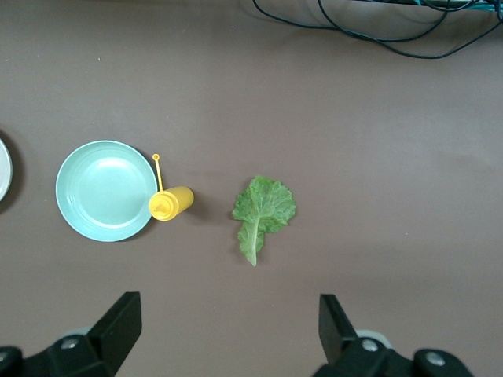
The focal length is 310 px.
(1) If you kept only the pixel columns with index above width / 2, would the yellow squeeze bottle near <167, 203> still be visible?
Solution: no
(2) If something is placed just left of the yellow squeeze bottle near <167, 203> in the picture, is it on the side of the yellow squeeze bottle near <167, 203> that faces the lettuce leaf?
Solution: no
